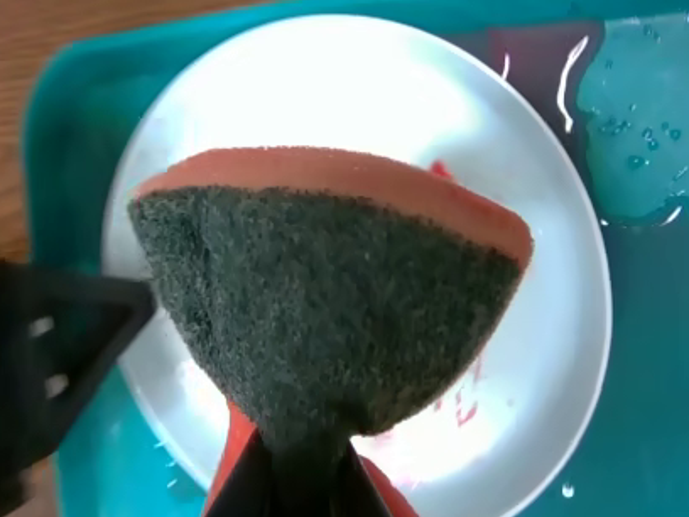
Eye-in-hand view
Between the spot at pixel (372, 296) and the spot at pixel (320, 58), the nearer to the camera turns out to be the spot at pixel (372, 296).
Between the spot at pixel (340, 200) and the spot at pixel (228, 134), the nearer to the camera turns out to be the spot at pixel (340, 200).
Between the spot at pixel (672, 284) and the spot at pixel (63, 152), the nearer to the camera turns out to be the spot at pixel (672, 284).
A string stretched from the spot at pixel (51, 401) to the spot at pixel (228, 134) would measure 4.5 inches.
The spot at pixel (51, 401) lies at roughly 6.6 inches from the camera.
